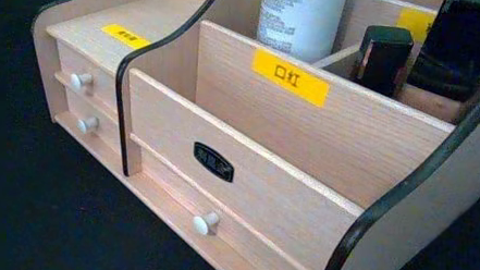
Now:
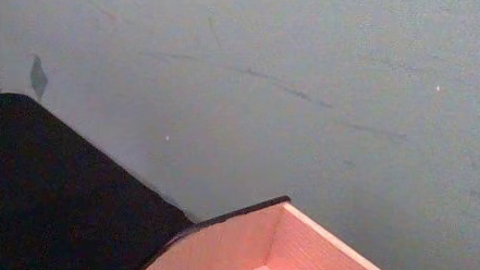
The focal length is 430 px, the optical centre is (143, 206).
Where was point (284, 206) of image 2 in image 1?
out of view
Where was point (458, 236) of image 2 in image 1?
out of view
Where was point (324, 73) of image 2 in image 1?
out of view
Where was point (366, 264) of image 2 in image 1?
out of view
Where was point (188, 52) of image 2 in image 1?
out of view
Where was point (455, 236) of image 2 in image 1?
out of view
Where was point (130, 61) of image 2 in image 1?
out of view
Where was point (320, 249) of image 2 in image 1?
out of view
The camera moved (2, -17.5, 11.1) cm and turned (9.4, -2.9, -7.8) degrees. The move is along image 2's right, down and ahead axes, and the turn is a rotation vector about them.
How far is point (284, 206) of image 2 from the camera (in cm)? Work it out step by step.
In image 1: out of view, so can't triangulate
Depth by eye ≈ 27.8 cm
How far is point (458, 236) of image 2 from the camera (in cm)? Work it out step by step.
In image 1: out of view, so can't triangulate
Depth by eye ≈ 26.6 cm
